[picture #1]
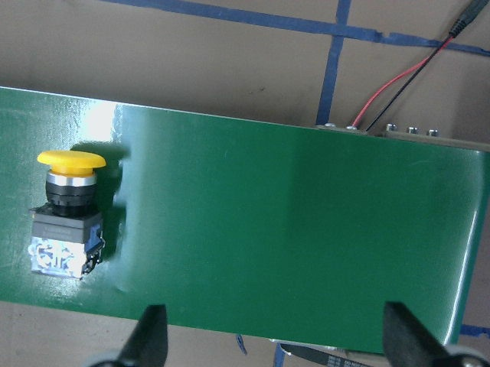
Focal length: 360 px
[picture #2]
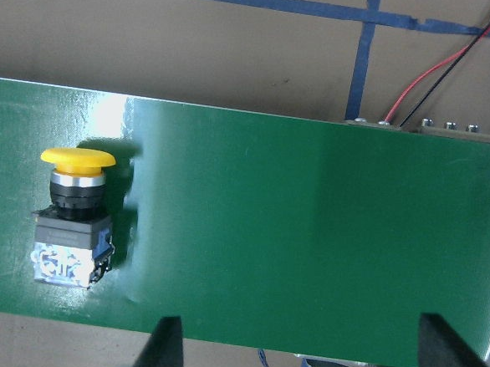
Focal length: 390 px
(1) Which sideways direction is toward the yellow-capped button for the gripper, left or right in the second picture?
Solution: left
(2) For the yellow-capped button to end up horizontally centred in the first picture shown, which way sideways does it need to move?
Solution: right
